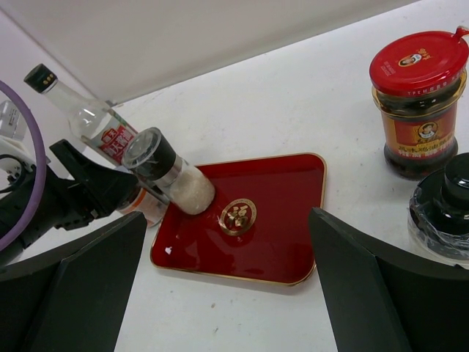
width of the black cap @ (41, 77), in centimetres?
2.9 centimetres
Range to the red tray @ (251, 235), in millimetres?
365 millimetres
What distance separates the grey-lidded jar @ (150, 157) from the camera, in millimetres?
336 millimetres
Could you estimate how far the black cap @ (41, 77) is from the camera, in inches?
13.6 inches
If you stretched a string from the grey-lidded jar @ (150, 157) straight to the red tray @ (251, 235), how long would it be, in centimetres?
15.6 centimetres
